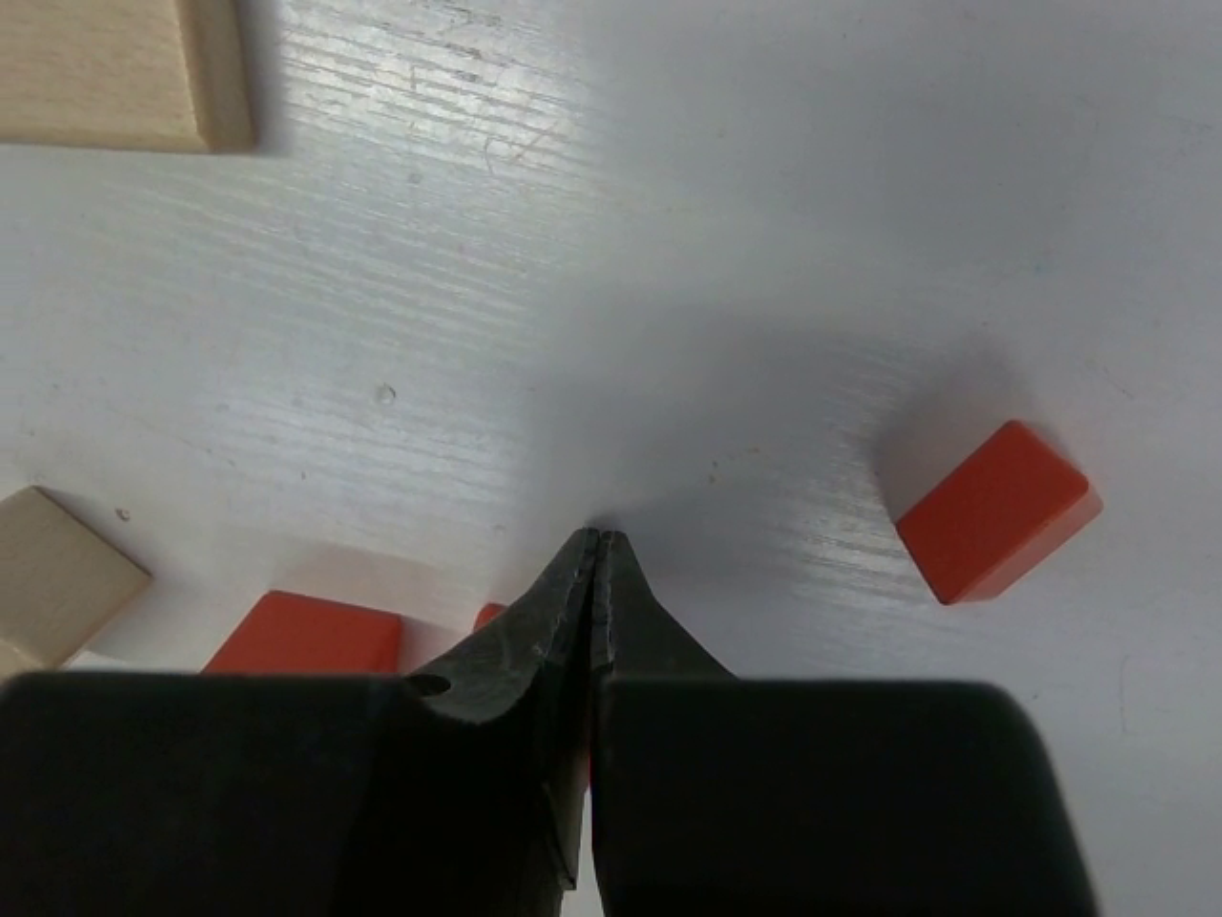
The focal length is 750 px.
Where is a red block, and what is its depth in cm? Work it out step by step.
Pixel: (308, 631)
Edge pixels: (233, 632), (405, 632)
Apparent size = 405 - 233 = 172 px
Physical size ≈ 3.3 cm
Depth = focal length · physical size / apparent size = 750 · 3.3 / 172 = 14.4 cm
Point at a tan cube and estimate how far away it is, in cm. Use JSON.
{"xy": [58, 574], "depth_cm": 14.1}
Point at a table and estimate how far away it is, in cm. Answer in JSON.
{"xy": [608, 411], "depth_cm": 13.9}
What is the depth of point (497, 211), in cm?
12.5
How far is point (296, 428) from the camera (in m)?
0.142
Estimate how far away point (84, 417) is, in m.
0.142
